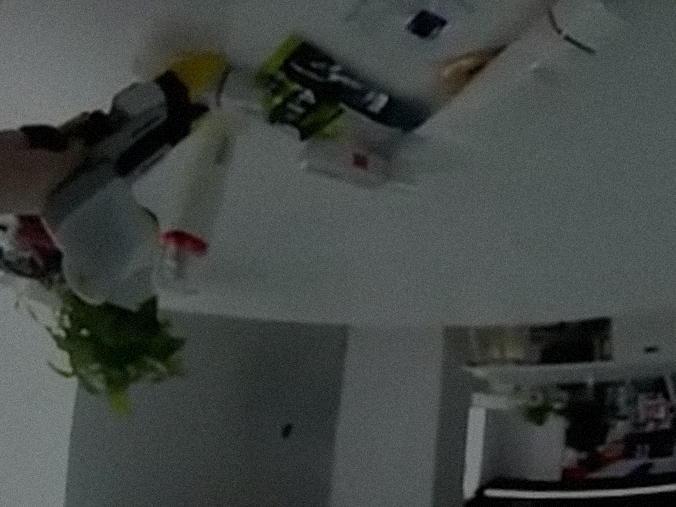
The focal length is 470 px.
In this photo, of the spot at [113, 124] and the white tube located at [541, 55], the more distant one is the spot at [113, 124].
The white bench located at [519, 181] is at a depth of 0.451 m.
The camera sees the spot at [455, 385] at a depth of 2.868 m.
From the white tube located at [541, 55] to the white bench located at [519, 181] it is 0.218 m.
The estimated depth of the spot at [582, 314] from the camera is 0.986 m.
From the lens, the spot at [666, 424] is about 3.709 m away.
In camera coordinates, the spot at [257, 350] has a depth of 3.133 m.
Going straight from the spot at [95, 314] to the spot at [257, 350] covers 2.274 m.
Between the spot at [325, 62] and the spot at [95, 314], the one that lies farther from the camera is the spot at [95, 314].
